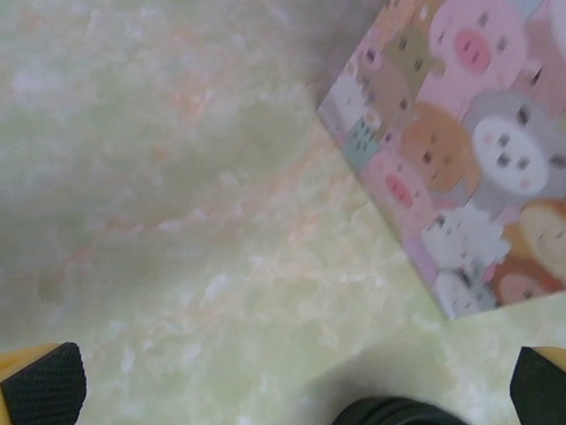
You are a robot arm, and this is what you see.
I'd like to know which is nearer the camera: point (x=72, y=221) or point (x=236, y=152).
point (x=72, y=221)

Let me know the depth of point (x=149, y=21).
about 0.379 m

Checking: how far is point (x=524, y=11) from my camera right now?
about 0.213 m

